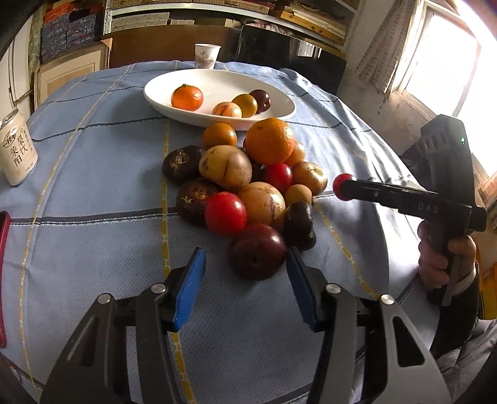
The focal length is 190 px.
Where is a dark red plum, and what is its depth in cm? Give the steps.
Location: (258, 252)
Opposite edges: (234, 272), (279, 233)
Span in pixels = sqrt((279 - 234)**2 + (272 - 233)**2) = 60 px
Physical span ~ 3.9 cm
Depth = focal length * physical span / span in pixels = 190 * 3.9 / 60 = 12.3 cm
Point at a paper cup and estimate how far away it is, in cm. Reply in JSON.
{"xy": [207, 56], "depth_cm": 39.5}
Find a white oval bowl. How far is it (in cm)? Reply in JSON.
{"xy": [224, 84], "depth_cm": 35.3}
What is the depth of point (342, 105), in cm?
46.6
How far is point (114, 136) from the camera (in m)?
0.200
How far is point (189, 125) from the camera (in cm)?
24.1
